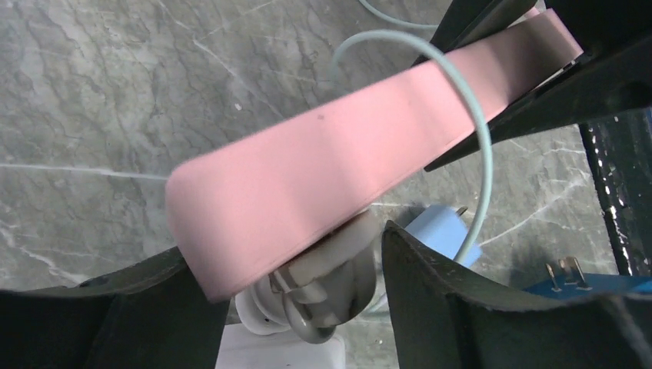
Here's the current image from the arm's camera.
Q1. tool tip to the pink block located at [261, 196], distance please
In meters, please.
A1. 0.079

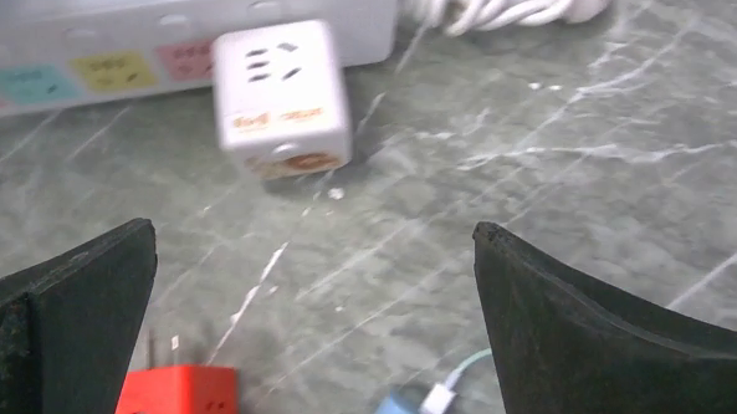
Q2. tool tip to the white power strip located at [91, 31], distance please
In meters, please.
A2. 0.156

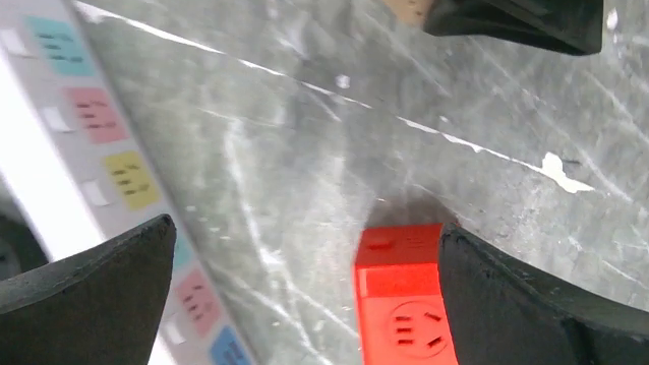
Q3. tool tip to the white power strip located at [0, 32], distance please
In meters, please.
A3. 0.182

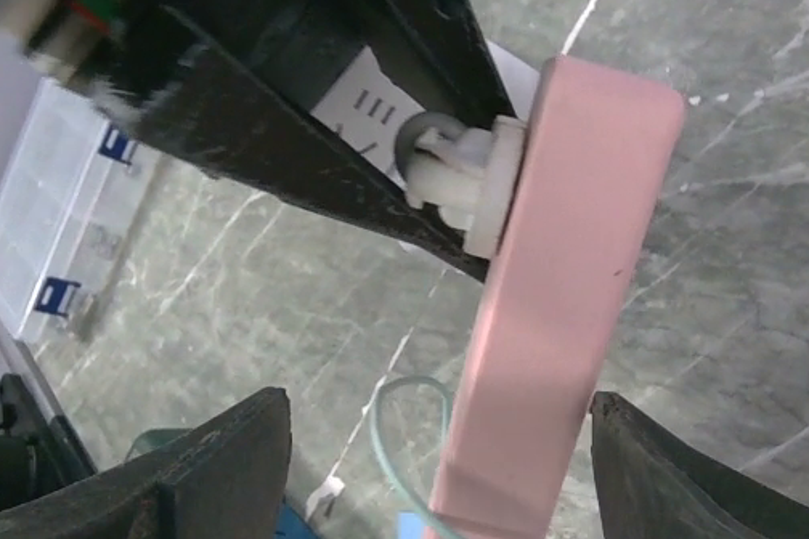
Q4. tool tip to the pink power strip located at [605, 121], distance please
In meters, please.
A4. 0.067

